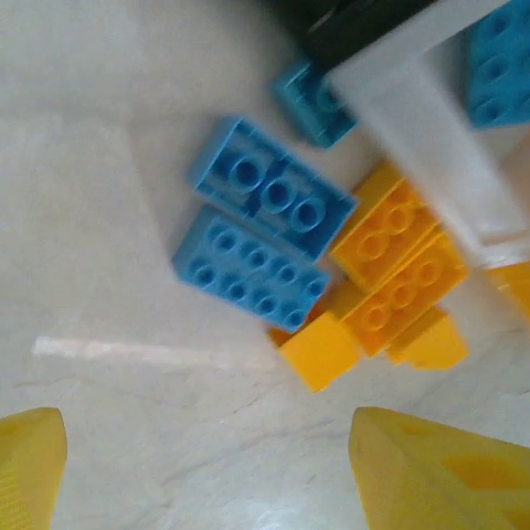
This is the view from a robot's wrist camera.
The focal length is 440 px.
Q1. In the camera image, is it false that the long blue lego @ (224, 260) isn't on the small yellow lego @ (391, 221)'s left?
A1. yes

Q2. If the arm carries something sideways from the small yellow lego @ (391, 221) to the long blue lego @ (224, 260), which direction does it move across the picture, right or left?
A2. left

